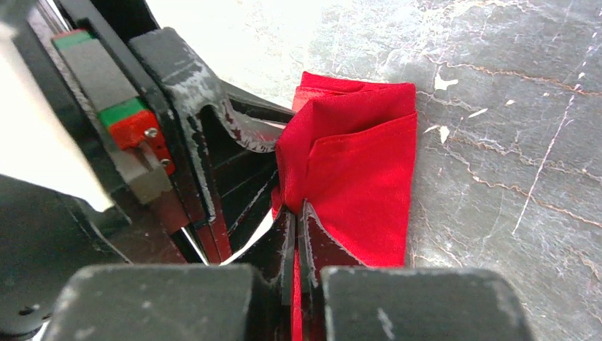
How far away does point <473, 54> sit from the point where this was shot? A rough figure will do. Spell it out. fifteen centimetres
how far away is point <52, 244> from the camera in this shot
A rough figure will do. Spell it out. seven centimetres
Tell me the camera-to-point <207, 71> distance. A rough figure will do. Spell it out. six centimetres
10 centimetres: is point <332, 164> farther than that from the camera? yes
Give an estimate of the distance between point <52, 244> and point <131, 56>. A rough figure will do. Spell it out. five centimetres
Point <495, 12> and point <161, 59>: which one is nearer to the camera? point <161, 59>
